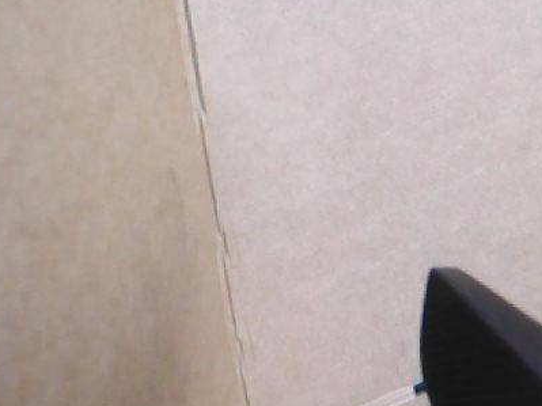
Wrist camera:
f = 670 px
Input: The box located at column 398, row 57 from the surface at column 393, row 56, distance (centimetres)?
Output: 0.2cm
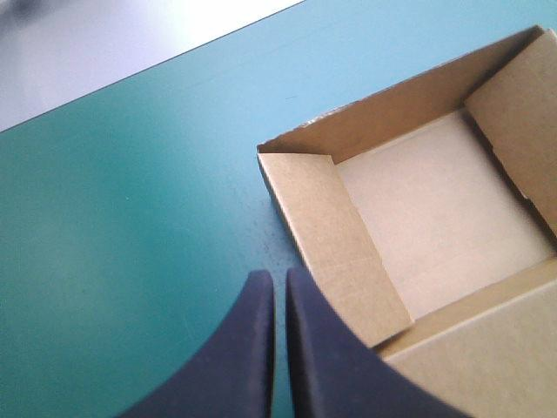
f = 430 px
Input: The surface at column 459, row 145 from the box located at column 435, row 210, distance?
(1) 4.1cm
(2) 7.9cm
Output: (2) 7.9cm
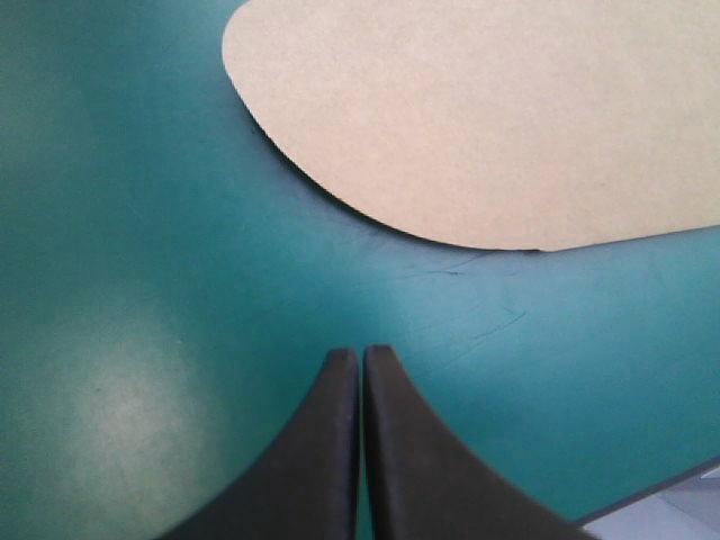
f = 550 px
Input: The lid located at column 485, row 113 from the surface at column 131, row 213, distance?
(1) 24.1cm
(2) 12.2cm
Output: (2) 12.2cm
